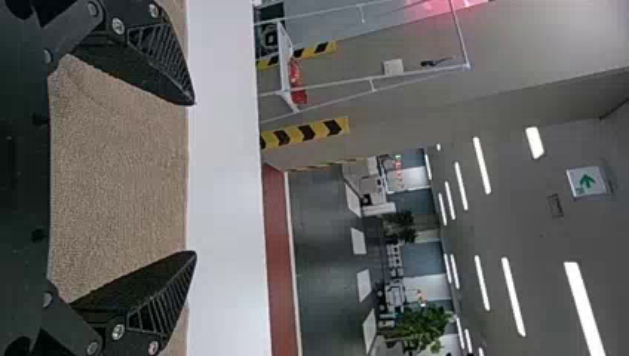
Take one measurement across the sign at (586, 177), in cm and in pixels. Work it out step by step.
Real size ~ 21.5 cm
Edge pixels: (585, 168), (589, 195)
Size in pixels = sqrt((589 - 585)**2 + (195 - 168)**2) = 27 px
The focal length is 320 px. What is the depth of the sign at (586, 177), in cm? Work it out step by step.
Depth = focal length * real size / size in pixels = 320 * 21.5 / 27 = 254.8 cm
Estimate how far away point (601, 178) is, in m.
2.542
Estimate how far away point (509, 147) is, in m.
4.611
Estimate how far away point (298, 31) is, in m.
2.488
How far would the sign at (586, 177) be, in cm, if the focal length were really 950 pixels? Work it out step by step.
Depth = focal length * real size / size in pixels = 950 * 21.5 / 27 = 756.5 cm
